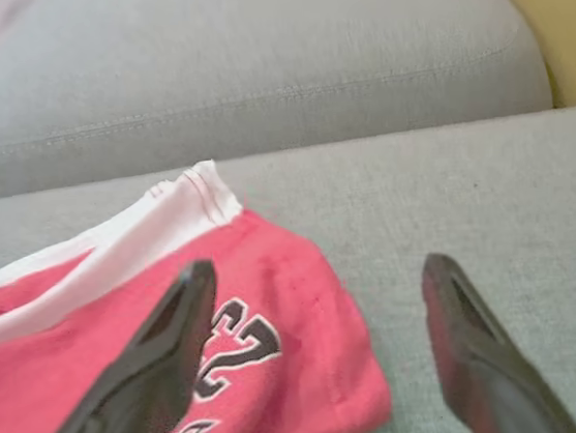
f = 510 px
Next: point (77,240) or point (315,356), which is closer to the camera? Tell me briefly.
Point (315,356).

Give me the range from the camera to point (537,328). Answer in millimetres. Tell me briefly.
179 millimetres from the camera.

How far does point (180,328) lie from the point of view of this shot? Answer in millimetres. Tell me briefly.
Close to 91 millimetres.

